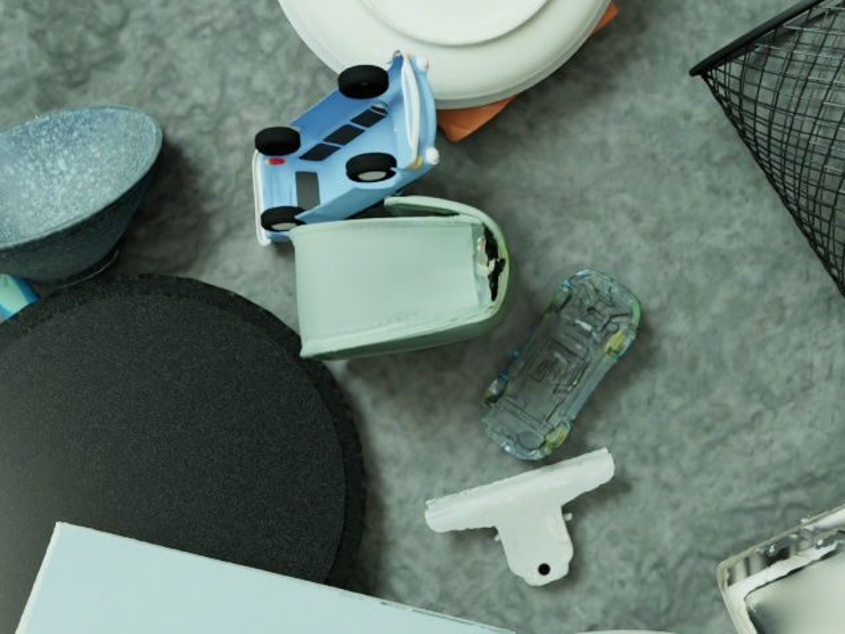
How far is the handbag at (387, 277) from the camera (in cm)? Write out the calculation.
Edge pixels: (295, 277), (515, 277)
True size: about 10.8 cm
Apparent size = 515 - 295 = 220 px
Focal length: about 1220 px
Distance = focal length * true size / apparent size = 1220 * 10.8 / 220 = 59.9 cm
